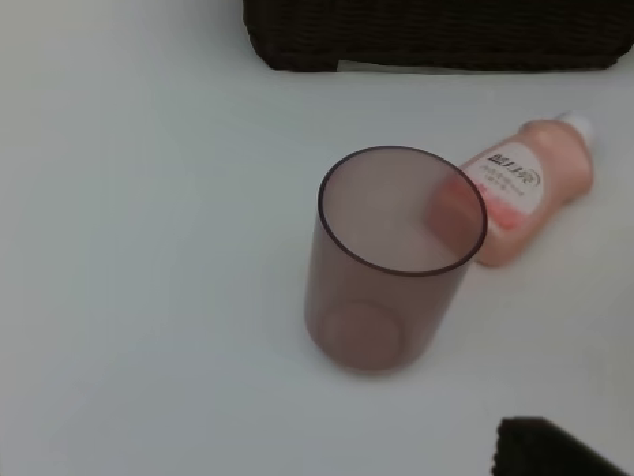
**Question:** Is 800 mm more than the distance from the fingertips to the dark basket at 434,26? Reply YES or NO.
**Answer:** YES

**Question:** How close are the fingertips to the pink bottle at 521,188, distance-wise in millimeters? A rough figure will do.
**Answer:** 338 mm

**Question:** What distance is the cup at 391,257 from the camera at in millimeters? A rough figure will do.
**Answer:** 384 mm

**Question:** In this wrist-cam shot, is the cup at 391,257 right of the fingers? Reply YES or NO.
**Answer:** YES

